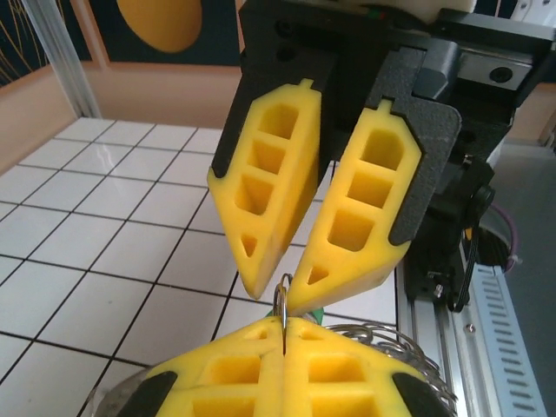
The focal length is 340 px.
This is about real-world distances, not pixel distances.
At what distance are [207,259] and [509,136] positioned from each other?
2.049ft

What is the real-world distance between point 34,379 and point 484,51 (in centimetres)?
46.0

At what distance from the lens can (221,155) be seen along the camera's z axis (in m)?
0.106

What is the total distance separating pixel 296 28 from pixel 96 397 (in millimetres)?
383

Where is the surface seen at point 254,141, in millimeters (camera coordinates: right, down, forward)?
(-6, -21, 105)

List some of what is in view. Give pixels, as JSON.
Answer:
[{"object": "thin small wire ring", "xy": [281, 295]}]

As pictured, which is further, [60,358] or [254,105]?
[60,358]

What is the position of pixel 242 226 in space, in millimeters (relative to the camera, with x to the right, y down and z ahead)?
(-10, 5, 101)

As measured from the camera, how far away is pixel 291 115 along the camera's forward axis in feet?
0.352

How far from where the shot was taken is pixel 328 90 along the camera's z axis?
0.364 ft

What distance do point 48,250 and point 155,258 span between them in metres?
0.162

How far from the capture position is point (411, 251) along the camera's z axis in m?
0.452

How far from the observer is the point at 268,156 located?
108 mm

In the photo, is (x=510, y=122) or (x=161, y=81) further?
(x=161, y=81)

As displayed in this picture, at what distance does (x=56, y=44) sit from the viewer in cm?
73.4

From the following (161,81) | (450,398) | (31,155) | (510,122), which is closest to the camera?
(510,122)

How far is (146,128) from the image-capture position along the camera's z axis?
74.9 centimetres

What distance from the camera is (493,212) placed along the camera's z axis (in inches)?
20.30
